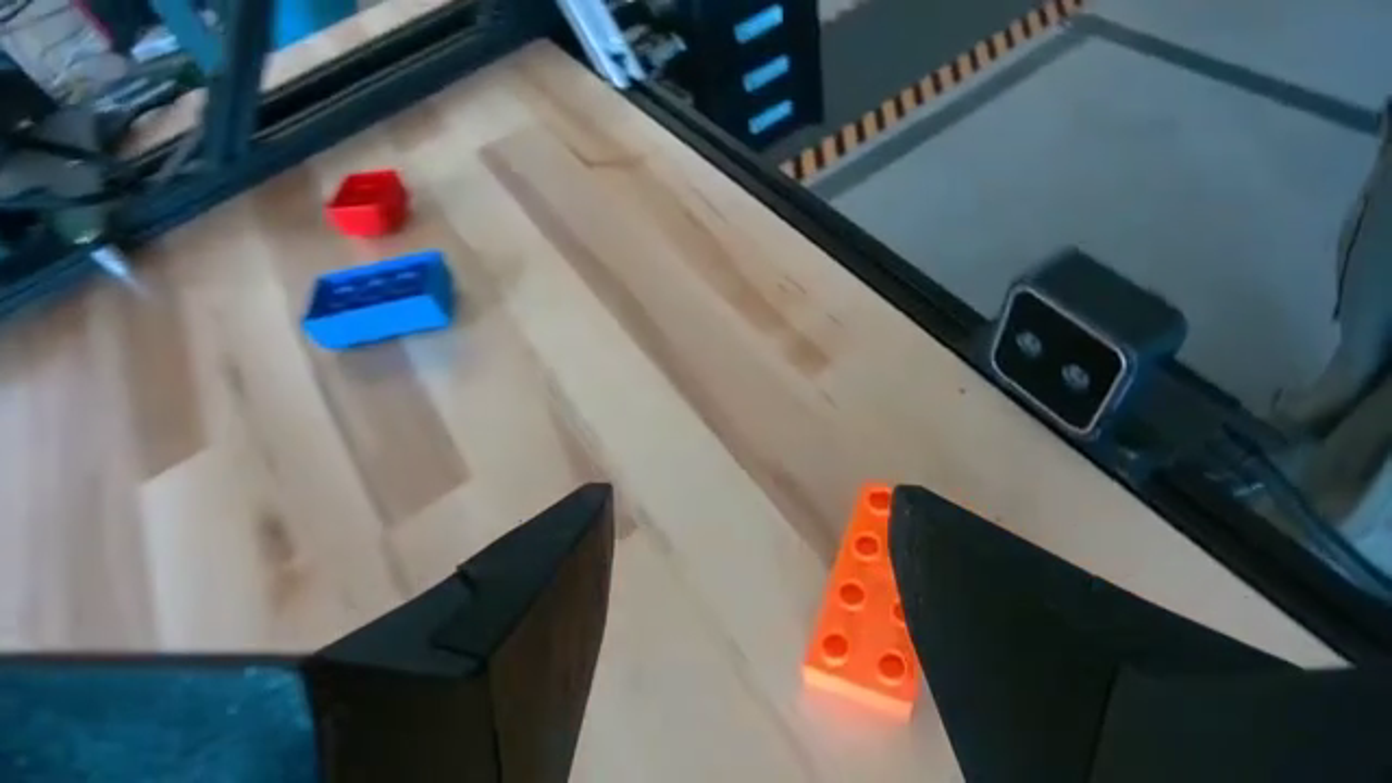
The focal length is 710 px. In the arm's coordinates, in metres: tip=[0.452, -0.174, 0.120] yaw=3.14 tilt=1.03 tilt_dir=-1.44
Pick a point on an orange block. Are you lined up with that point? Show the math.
Orange block: pixel (862, 662)
Where the gripper would land, going straight down: (830, 726)
Gap right in the picture ~ 0.012 m
Gap up in the picture ~ 0.014 m
Picture right, in the arm's axes = (cos(yaw), sin(yaw)) = (cos(3.14), sin(3.14)) = (-1.000, 0.002)
Picture up, in the arm's axes = (-sin(yaw), cos(yaw)) = (-0.002, -1.000)
Move = gap right * picture right + gap up * picture up = 0.012 * (-1.000, 0.002) + 0.014 * (-0.002, -1.000) = (-0.012, -0.014) m
Goal = tip + move = (0.452, -0.174) + (-0.012, -0.014) = (0.440, -0.188) m
Distance to move = sqrt((-0.012)**2 + (-0.014)**2) = 0.018 m
Lined up (within 0.02 m)? 0.018 < 0.02, so yes
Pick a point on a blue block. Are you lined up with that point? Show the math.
Blue block: pixel (383, 301)
Where the gripper would land, going straight down: (830, 726)
Gap right in the picture ~ -0.186 m
Gap up in the picture ~ 0.190 m
Picture right, in the arm's axes = (cos(yaw), sin(yaw)) = (cos(3.14), sin(3.14)) = (-1.000, 0.002)
Picture up, in the arm's axes = (-sin(yaw), cos(yaw)) = (-0.002, -1.000)
Move = gap right * picture right + gap up * picture up = -0.186 * (-1.000, 0.002) + 0.190 * (-0.002, -1.000) = (0.186, -0.190) m
Goal = tip + move = (0.452, -0.174) + (0.186, -0.190) = (0.638, -0.364) m
Distance to move = sqrt(0.186**2 + (-0.190)**2) = 0.266 m
Lined up (within 0.02 m)? 0.266 >= 0.02, so no
